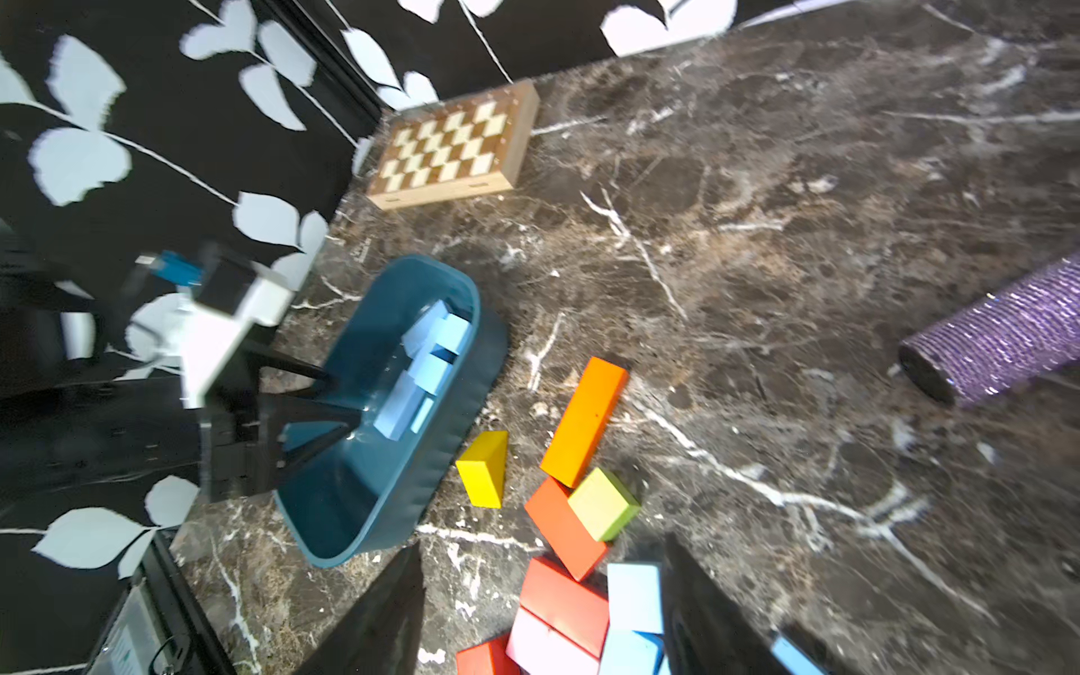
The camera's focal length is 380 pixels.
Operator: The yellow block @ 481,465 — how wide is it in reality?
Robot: 0.038m.
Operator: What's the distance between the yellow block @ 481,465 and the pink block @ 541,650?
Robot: 0.117m.
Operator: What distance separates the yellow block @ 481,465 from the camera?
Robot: 0.291m.
